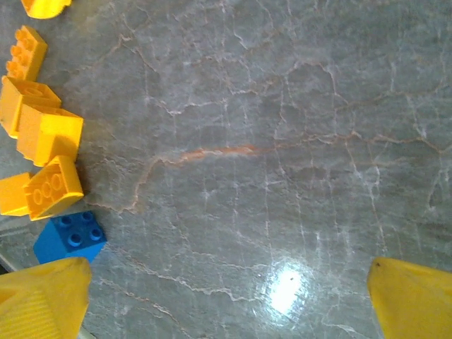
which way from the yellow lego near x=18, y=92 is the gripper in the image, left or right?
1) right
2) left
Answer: 1
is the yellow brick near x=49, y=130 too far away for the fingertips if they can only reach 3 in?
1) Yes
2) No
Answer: 1
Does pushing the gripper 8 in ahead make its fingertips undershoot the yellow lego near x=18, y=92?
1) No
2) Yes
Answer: 1
